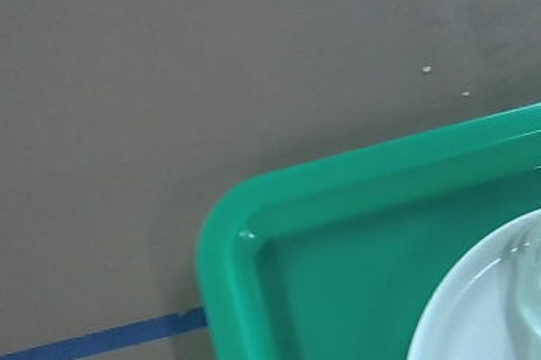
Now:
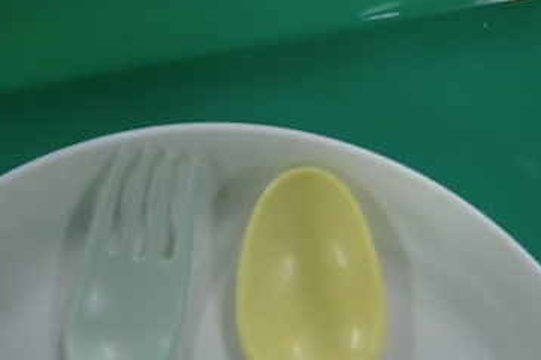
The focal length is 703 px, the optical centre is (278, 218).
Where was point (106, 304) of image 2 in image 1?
[536, 290]
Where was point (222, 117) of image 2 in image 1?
out of view
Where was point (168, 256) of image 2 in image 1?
out of view
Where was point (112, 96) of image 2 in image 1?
[507, 188]
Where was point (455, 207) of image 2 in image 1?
out of view
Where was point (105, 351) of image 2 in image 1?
[540, 312]
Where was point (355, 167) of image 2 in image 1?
out of view
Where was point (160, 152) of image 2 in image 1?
out of view
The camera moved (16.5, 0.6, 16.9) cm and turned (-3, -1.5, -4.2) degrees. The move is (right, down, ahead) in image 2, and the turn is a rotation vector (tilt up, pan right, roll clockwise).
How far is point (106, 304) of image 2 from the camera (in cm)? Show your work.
In image 1: (536, 290)
Lens distortion: small
Corrected for the turn = (536, 290) rotated by (3, 1.5, 4.2) degrees = (551, 273)
Disparity in x = 551 − 106 = 445 px
Pixels from centre = 551 − 278 = 273 px
Depth = (focal length × move right − pixels from centre × move ahead) / disparity = (703 × 16.5 − 273 × 16.9) / 445 = (11599.5 − 4613.7) / 445 = 6985.8 / 445 = 15.7 cm
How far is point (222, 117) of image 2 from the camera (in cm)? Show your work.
In image 1: out of view, so can't triangulate
Estimated depth ≈ 17.5 cm
